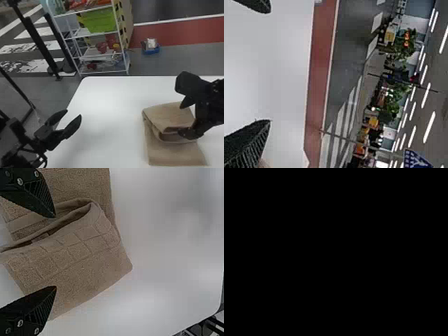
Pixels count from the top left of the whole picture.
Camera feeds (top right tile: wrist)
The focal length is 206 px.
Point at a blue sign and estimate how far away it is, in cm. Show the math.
Pixel: (415, 162)
Edge pixels: (403, 161), (426, 161)
Size in pixels = 426 - 403 = 23 px
Physical size ≈ 37.9 cm
Depth = focal length × physical size / size in pixels = 206 × 37.9 / 23 = 339.5 cm
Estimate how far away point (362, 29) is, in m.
5.257
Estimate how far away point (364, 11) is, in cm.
500.5
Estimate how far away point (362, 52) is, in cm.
597.6
